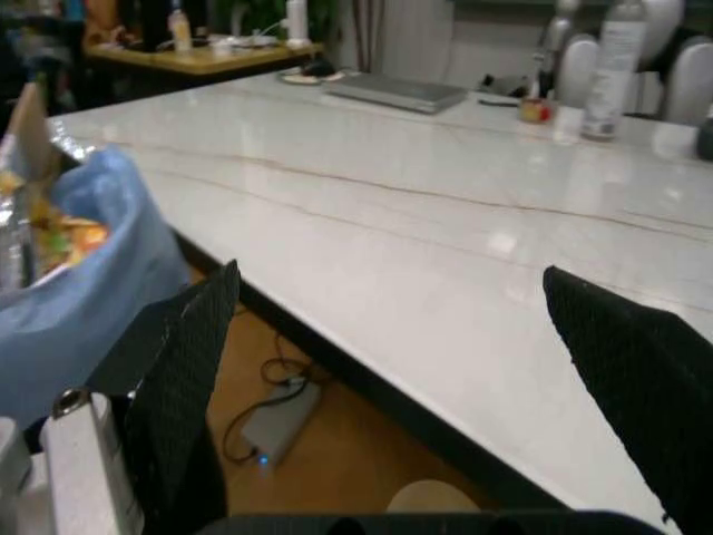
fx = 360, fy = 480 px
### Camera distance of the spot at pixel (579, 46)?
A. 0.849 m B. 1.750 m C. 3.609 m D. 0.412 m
A

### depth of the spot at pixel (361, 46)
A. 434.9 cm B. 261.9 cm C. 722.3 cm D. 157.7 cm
B

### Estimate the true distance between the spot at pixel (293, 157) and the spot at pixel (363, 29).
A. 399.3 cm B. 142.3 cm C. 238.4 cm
C

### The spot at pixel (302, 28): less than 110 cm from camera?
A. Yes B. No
B

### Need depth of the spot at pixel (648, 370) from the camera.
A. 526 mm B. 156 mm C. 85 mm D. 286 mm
C

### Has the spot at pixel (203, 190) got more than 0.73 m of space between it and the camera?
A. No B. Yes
A

